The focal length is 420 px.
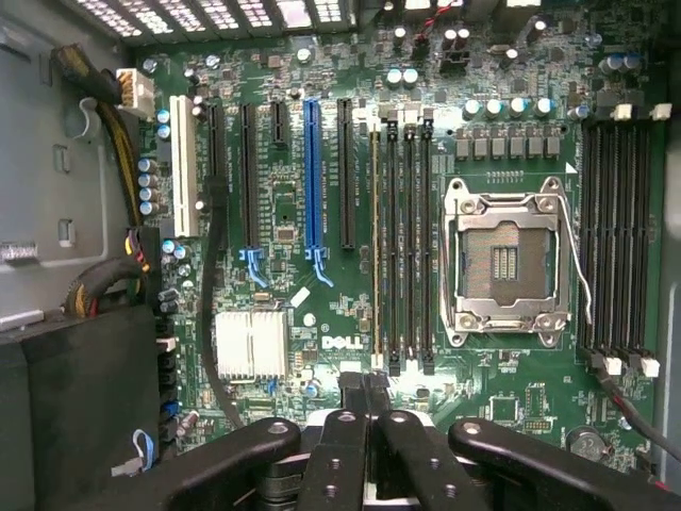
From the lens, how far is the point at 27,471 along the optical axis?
16.5 cm

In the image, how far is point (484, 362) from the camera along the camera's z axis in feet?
0.858

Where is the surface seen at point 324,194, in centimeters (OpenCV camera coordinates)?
(-1.0, -4.2, 26.3)

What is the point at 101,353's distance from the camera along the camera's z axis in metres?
0.209

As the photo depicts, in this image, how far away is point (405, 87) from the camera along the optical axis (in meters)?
0.254

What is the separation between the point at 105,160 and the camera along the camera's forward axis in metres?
0.251

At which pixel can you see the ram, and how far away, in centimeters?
(376, 245), 26.0 centimeters

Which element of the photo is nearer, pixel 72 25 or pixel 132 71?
pixel 72 25

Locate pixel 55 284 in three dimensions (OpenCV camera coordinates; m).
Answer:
(-0.145, 0.012, 0.211)

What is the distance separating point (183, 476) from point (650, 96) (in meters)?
0.300

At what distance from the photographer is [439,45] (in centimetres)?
25.1

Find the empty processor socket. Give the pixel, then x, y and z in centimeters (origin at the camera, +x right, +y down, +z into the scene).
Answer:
(505, 263), at (10.2, 0.2, 25.5)

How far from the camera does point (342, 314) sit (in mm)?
268

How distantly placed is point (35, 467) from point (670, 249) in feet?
1.106

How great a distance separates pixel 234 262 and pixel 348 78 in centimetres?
13.6

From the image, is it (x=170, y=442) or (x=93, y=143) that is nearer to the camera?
(x=93, y=143)

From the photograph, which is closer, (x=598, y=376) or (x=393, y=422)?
(x=393, y=422)

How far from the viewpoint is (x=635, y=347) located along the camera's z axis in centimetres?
24.7

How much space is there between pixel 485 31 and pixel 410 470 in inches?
10.03
